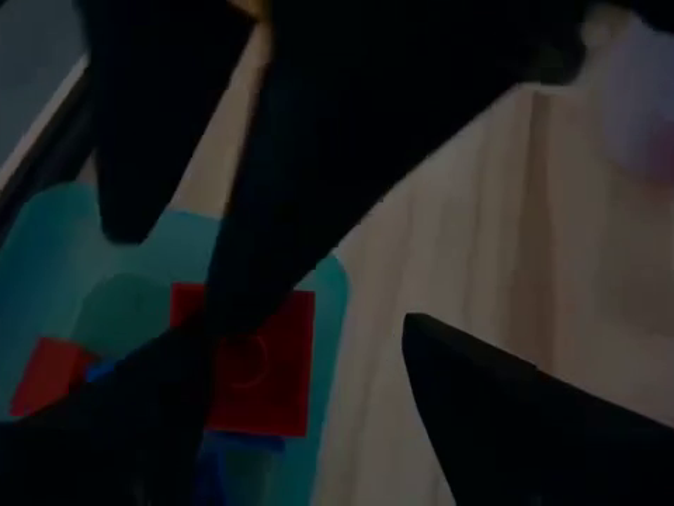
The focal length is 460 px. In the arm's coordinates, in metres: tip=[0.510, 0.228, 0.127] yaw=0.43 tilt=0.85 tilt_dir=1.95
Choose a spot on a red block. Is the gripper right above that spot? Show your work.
Red block: at (263, 366)
Going straight down, the gripper lands at: (316, 336)
Offset right in the picture ≈ -0.014 m
Offset up in the picture ≈ -0.008 m
Picture right, in the arm's axes = (cos(yaw), sin(yaw)) = (cos(0.43), sin(0.43)) = (0.909, 0.417)
Picture up, in the arm's axes = (-sin(yaw), cos(yaw)) = (-0.417, 0.909)
Move = offset right × picture right + offset up × picture up = -0.014 × (0.909, 0.417) + (-0.008) × (-0.417, 0.909) = (-0.009, -0.013) m
New position = tip + move = (0.510, 0.228) + (-0.009, -0.013) = (0.501, 0.215) m
Distance to move = √((-0.009)² + (-0.013)²) = 0.016 m
Lined up (within 0.02 m)? 0.016 < 0.02, so yes
